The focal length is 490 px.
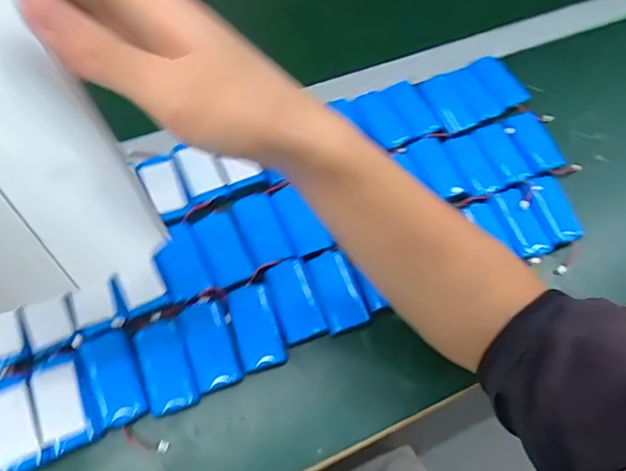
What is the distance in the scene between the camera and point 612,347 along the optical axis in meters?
0.30

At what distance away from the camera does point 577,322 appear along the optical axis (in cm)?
31.8

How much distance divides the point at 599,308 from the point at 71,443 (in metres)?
0.37

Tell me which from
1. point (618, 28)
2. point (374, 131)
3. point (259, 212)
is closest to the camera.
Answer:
point (259, 212)

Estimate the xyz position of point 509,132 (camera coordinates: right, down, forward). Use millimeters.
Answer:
(197, -104, 514)

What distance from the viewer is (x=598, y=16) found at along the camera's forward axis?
2.126 feet

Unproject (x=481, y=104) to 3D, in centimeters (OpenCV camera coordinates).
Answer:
(17.6, -13.8, 53.3)

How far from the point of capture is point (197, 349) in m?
0.39

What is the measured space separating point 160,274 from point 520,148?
370mm

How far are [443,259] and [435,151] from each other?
207 mm

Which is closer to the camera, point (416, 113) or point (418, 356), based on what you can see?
point (418, 356)

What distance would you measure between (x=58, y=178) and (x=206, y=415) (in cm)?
23.8

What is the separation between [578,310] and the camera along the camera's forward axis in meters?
0.33

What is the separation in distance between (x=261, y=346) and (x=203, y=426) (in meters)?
0.07

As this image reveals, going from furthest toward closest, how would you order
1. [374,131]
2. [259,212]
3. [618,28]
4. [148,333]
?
[618,28] > [374,131] > [259,212] > [148,333]

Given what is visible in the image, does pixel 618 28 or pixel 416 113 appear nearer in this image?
pixel 416 113

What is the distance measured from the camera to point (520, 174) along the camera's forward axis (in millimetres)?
497

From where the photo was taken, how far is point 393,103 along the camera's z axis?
51.1 cm

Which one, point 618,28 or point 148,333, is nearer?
point 148,333

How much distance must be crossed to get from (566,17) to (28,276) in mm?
695

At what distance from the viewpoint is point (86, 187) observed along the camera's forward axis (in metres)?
0.22

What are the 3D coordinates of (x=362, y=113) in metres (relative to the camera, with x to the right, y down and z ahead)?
(0.049, -0.123, 0.500)

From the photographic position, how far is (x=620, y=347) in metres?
0.30
